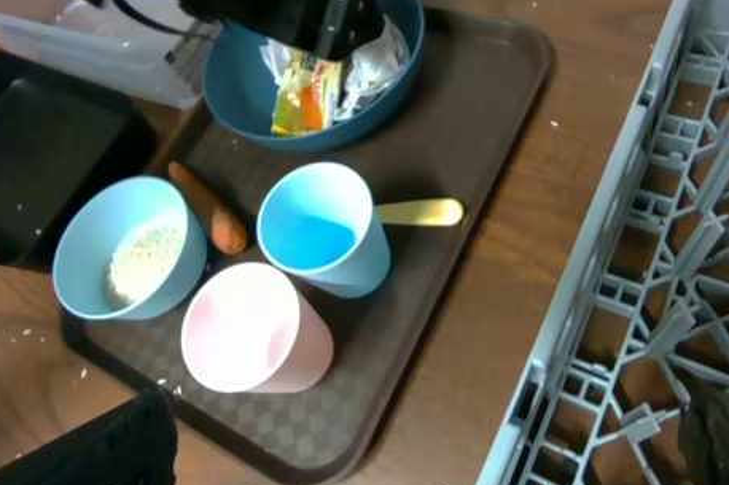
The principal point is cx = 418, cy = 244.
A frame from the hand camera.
**Measured from the camera, what are the coordinates of the carrot along x right, y down, z forward? Please use mm.**
(-156, -13, 413)

